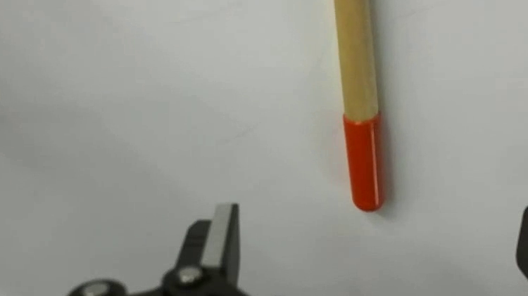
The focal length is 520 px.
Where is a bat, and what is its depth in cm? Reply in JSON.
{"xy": [355, 50], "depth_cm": 19.5}
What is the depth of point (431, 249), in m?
0.261
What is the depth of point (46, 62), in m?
0.216
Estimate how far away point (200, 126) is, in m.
0.229
